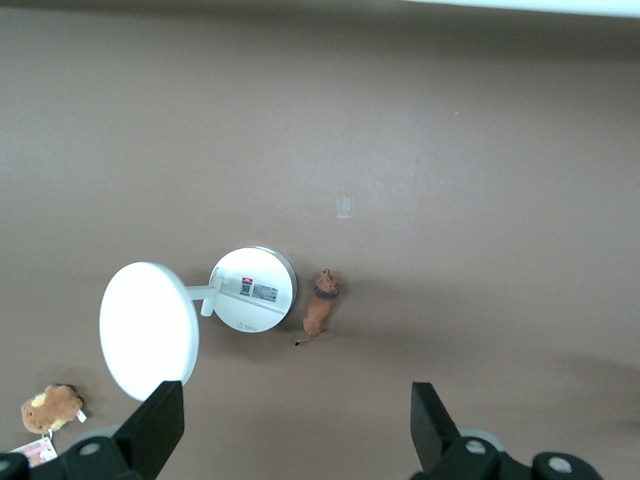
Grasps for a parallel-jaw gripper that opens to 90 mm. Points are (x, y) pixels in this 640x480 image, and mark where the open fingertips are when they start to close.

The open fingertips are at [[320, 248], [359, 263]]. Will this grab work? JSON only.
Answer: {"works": false, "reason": "misses"}

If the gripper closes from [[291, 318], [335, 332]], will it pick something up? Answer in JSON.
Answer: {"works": true}

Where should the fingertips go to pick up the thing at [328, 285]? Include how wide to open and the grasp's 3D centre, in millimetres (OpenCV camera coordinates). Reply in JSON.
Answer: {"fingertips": [[303, 295], [340, 308]], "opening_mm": 51, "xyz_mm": [-2, 76, 516]}

